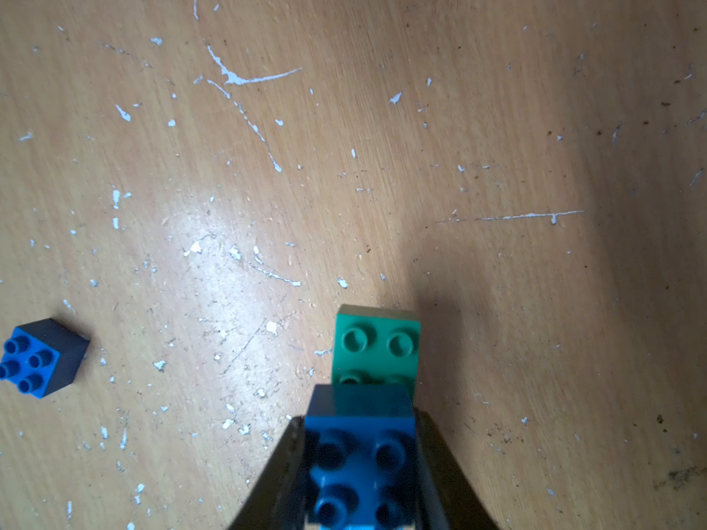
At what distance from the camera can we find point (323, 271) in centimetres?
18.2

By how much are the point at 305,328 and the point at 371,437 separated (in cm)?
10.8

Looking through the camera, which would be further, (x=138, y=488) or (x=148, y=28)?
(x=138, y=488)

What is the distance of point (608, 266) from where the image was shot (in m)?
0.175

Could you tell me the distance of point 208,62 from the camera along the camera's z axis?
17.7 centimetres

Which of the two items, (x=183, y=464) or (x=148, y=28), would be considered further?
(x=183, y=464)

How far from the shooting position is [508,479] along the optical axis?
18.7cm

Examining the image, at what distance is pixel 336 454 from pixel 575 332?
0.167m

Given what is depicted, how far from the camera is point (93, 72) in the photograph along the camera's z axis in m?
0.181

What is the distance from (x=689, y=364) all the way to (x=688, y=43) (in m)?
0.169

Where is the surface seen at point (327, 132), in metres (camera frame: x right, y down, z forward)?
(-0.016, -0.074, 0.176)

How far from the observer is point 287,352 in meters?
0.187

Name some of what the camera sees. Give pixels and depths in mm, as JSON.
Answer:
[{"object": "green brick", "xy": [375, 345], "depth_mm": 108}]

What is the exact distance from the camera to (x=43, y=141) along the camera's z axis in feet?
0.609

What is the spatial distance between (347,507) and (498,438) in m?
0.143

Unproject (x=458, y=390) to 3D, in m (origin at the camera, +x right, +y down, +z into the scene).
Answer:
(0.064, 0.072, 0.184)

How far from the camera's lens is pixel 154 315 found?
190mm
